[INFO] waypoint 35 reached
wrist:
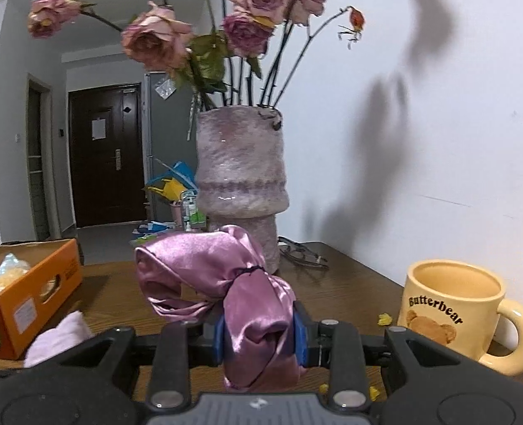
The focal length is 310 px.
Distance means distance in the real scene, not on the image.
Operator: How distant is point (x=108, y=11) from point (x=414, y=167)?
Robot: Approx. 375.3 centimeters
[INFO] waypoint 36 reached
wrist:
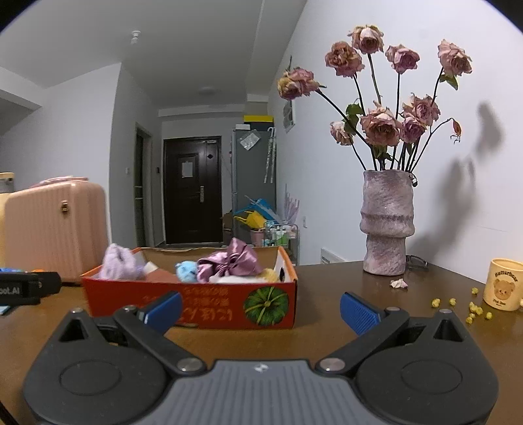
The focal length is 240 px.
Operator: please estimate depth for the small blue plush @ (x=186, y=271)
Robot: Approx. 40.4 centimeters
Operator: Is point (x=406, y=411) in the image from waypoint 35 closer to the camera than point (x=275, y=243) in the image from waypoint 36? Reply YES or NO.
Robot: YES
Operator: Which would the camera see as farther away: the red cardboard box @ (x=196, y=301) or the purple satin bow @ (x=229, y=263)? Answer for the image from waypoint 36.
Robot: The purple satin bow
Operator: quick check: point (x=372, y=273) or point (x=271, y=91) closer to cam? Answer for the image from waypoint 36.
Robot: Point (x=372, y=273)
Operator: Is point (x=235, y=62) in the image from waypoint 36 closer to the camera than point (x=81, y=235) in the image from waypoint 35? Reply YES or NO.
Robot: YES
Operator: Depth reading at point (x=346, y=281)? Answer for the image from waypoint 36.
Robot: Approx. 49.3 centimeters
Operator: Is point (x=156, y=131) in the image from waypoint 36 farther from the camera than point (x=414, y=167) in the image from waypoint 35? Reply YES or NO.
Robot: YES
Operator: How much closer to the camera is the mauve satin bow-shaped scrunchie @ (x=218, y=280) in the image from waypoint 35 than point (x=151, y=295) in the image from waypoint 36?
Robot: 15.8 centimeters
